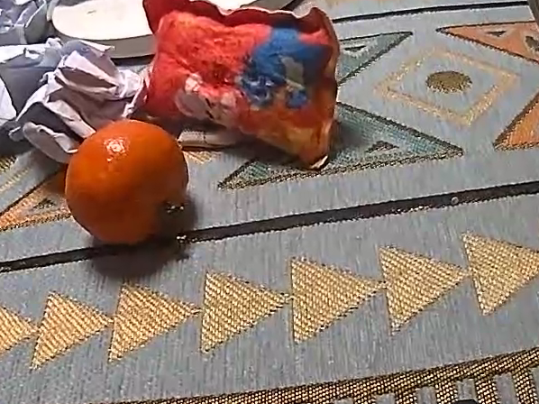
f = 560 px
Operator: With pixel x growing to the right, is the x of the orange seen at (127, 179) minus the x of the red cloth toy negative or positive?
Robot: Negative.
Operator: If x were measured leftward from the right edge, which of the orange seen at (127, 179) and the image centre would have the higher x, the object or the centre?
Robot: The object.
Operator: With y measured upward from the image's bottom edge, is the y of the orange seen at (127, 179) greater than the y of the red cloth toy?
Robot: No.
